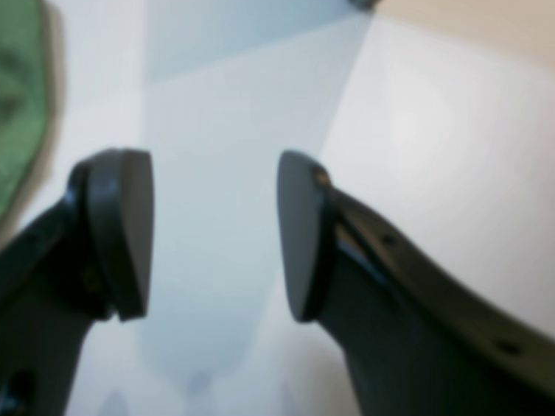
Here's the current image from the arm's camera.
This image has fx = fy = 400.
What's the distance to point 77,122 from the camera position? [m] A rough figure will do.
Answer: 0.22 m
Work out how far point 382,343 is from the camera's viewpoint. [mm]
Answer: 77 mm
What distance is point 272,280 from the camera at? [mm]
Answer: 244 mm
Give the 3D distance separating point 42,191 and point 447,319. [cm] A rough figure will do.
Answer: 21 cm
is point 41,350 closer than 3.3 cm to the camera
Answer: nope
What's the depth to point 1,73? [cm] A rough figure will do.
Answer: 20 cm
